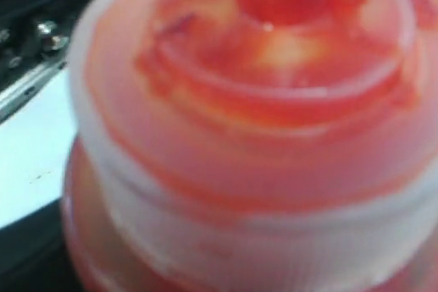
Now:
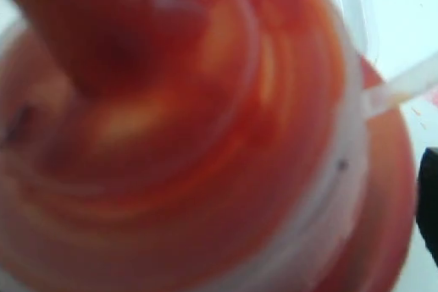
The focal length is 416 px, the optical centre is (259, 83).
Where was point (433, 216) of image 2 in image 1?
on the gripper
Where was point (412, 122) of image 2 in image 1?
out of view
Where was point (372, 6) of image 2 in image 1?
out of view
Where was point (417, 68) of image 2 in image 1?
out of view
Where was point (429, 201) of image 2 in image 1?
on the gripper
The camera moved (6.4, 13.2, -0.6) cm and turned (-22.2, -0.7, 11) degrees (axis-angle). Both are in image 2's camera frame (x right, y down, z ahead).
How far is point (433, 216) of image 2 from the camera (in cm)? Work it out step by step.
In image 1: it moves with the camera, so can't triangulate
Depth by eye ≈ 9.7 cm
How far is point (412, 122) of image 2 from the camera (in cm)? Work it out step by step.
In image 1: out of view, so can't triangulate
Depth by eye ≈ 21.7 cm
